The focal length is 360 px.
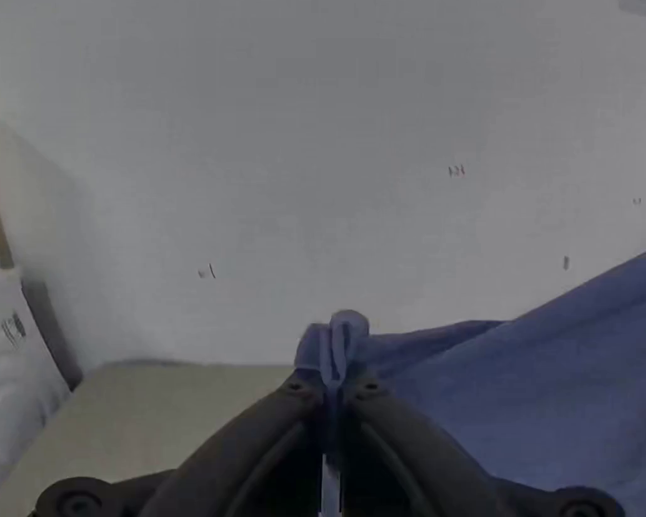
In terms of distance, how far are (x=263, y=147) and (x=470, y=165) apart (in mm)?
480

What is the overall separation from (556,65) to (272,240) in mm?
831

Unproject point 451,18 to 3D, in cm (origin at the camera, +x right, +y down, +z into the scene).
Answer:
(28.5, -52.8, 62.9)

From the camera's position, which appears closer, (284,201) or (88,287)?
(284,201)

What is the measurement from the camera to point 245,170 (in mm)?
788

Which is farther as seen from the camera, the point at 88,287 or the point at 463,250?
the point at 88,287

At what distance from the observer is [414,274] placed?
863 mm

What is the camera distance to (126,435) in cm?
68.6

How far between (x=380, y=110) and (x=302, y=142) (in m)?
0.188

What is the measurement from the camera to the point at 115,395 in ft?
2.675

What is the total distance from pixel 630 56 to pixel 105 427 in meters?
1.661

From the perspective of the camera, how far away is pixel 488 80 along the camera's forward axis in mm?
678

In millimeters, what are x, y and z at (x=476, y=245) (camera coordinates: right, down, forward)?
(381, -26, 829)

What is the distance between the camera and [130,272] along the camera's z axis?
91.0 centimetres

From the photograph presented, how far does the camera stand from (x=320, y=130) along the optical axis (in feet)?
2.444

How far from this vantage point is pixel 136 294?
936mm

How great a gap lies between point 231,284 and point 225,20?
64.4cm

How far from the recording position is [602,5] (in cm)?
56.1

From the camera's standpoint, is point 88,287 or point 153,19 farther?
point 88,287

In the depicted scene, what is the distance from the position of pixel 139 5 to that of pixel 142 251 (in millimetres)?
638

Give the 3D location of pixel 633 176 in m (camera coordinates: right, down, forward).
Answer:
(0.882, -0.207, 0.731)
